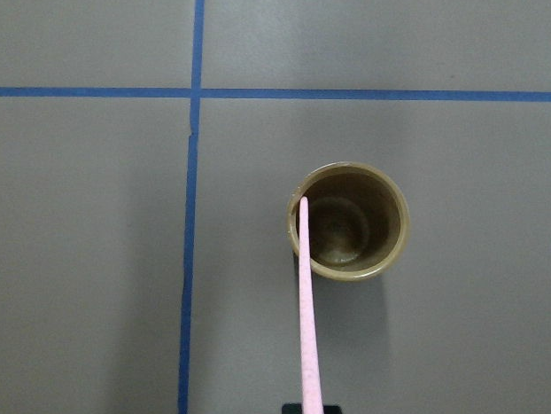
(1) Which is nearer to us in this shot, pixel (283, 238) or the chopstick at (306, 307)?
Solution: The chopstick at (306, 307)
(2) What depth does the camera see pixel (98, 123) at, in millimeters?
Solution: 427 mm
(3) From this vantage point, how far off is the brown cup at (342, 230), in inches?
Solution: 15.0 in
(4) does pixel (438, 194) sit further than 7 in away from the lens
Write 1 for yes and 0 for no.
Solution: 1
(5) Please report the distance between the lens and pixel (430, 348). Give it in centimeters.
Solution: 39.2 cm
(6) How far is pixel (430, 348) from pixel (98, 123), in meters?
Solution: 0.401 m
